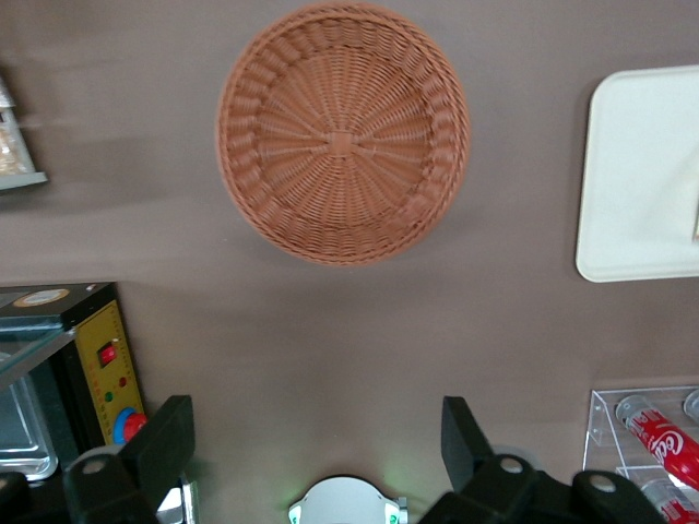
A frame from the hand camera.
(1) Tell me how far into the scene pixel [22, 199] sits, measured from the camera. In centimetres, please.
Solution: 57.4 cm
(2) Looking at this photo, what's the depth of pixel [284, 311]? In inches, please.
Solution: 24.3 in
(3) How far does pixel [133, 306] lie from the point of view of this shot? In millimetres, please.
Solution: 620 mm
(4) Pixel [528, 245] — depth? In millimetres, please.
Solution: 577 mm
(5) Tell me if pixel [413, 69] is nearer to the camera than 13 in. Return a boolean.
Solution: false
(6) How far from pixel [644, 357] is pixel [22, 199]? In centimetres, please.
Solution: 91.5 cm
